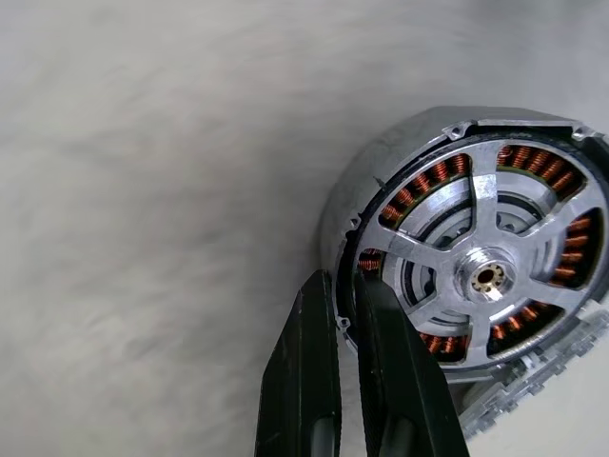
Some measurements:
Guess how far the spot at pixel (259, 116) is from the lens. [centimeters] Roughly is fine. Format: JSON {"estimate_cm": 10}
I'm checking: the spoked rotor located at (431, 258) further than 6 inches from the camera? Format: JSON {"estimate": false}
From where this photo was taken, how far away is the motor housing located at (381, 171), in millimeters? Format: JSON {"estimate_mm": 94}
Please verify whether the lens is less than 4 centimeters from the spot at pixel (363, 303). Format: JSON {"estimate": false}
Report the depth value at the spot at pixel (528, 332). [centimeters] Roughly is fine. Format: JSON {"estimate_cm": 11}
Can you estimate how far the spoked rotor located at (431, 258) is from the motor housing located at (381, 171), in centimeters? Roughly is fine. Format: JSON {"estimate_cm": 3}
